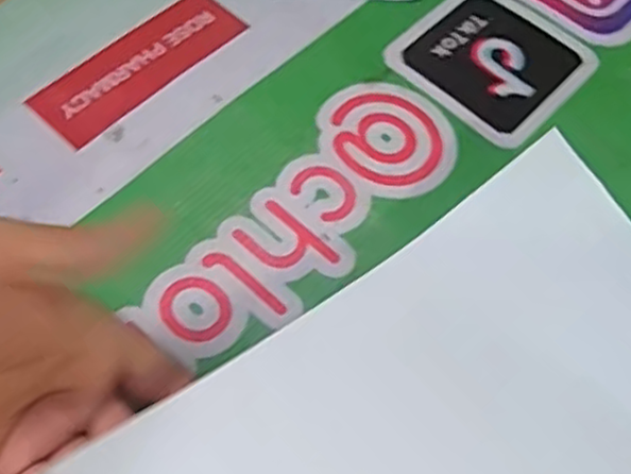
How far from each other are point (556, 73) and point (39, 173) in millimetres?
286

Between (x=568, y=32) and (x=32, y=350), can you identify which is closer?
(x=32, y=350)

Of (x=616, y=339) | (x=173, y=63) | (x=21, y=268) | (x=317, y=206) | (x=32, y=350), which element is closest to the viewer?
(x=21, y=268)

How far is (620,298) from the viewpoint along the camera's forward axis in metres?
0.335

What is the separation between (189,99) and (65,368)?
0.174 metres

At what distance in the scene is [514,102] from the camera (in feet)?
1.391

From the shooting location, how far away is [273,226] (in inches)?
14.73

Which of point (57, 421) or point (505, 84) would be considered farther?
point (505, 84)

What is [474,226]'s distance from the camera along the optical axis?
34.5 centimetres

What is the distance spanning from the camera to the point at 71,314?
0.934ft

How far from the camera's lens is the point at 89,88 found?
40.5 centimetres

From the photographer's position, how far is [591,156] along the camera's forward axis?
16.02 inches

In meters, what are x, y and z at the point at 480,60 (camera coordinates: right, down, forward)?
(0.094, -0.100, 0.437)

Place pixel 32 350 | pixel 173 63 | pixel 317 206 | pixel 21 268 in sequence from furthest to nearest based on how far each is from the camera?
pixel 173 63 > pixel 317 206 > pixel 32 350 > pixel 21 268

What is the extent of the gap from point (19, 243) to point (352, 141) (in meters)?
0.198

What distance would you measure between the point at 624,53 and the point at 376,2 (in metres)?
0.146

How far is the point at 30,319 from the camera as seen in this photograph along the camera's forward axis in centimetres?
27.6

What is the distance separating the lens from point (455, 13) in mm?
454

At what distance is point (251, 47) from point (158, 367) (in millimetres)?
206

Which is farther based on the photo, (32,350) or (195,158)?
(195,158)

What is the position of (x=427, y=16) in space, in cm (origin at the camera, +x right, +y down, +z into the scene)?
(6.6, -12.9, 45.1)

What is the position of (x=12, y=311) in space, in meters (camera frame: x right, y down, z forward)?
(-0.110, 0.027, 0.271)

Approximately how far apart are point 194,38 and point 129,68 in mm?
43
